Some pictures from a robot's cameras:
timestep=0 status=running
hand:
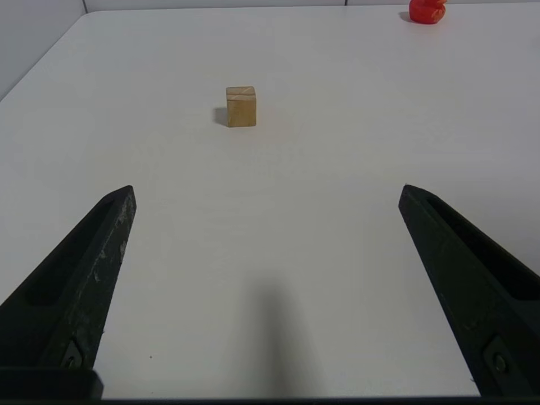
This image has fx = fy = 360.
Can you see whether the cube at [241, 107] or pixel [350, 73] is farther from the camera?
Pixel [350, 73] is the more distant one.

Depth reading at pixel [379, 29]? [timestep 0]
46.9 cm from the camera.

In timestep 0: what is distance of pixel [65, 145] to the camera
29.3 cm, roughly.

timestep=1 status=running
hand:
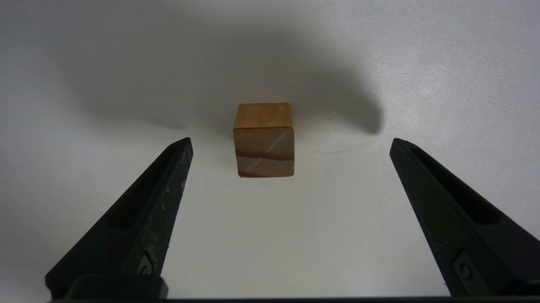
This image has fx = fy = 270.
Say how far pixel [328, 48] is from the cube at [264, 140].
approx 5.0 cm

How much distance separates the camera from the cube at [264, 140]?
The depth is 11.3 cm.

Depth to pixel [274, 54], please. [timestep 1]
About 12.1 cm.

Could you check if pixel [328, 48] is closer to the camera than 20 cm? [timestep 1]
Yep.

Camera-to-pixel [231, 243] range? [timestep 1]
Approximately 19.3 cm.

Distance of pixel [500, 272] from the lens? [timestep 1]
Pixel [500, 272] sits about 6.3 cm away.

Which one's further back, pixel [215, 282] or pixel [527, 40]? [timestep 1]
Pixel [215, 282] lies farther out.

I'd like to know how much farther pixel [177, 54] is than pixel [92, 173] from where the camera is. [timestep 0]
14.5 cm farther.

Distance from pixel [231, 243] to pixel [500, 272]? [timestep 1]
Estimated: 15.7 cm.

